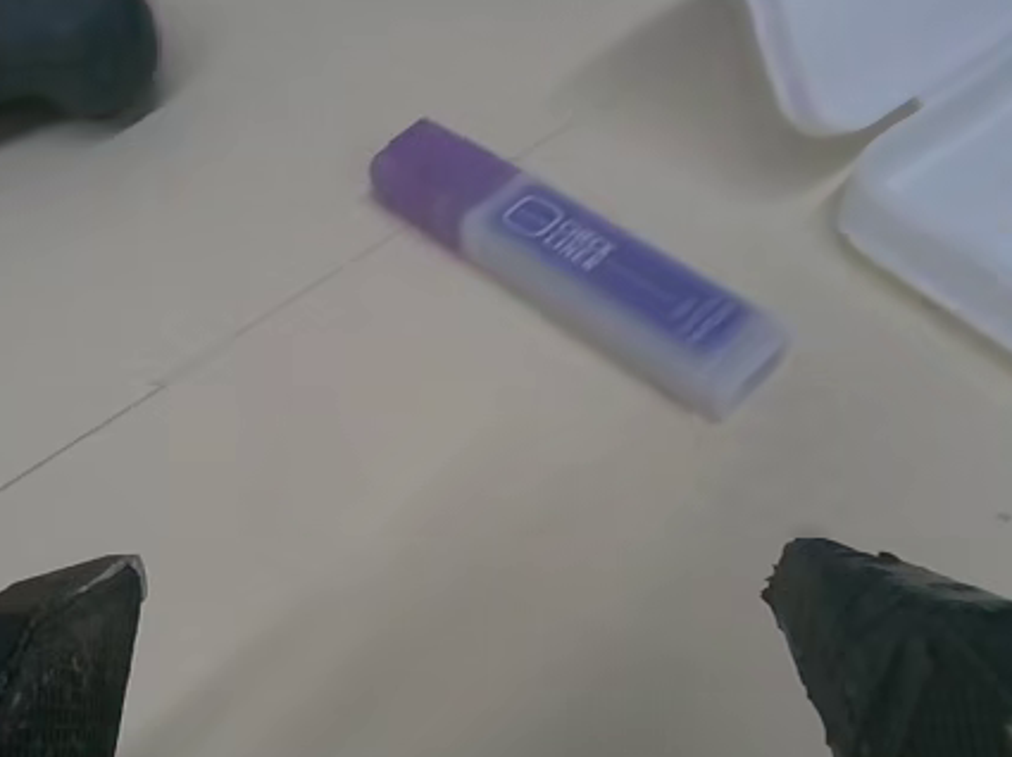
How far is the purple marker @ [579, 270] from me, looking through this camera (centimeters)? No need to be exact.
22 centimeters.
